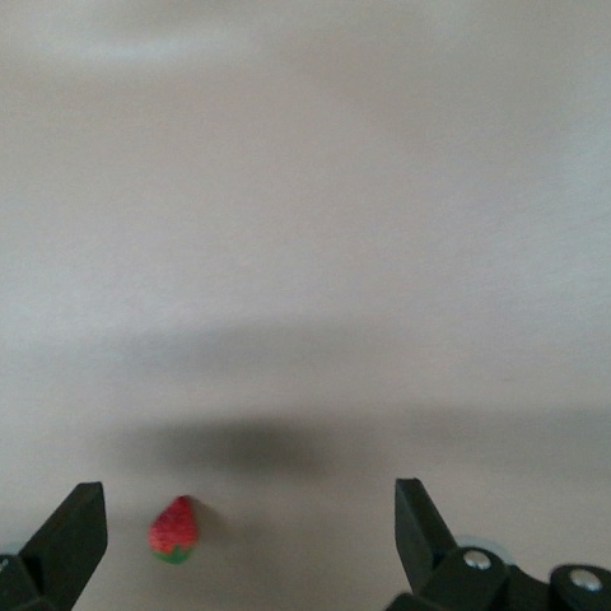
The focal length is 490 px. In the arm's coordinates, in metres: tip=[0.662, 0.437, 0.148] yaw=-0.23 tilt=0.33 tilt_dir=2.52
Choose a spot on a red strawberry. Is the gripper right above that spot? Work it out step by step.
Red strawberry: at (173, 531)
Spot straight below the gripper: (334, 405)
Error right in the image ≈ -0.104 m
Error up in the image ≈ -0.085 m
Image right, in the arm's axes = (cos(yaw), sin(yaw)) = (cos(-0.23), sin(-0.23)) = (0.974, -0.228)
Image up, in the arm's axes = (-sin(yaw), cos(yaw)) = (0.228, 0.974)
Move = error right × image right + error up × image up = -0.104 × (0.974, -0.228) + (-0.085) × (0.228, 0.974) = (-0.121, -0.059) m
Target = tip + move = (0.662, 0.437) + (-0.121, -0.059) = (0.541, 0.378) m
Distance to move = √((-0.121)² + (-0.059)²) = 0.135 m
Lined up (within 0.02 m)? 0.135 ≥ 0.02, so no
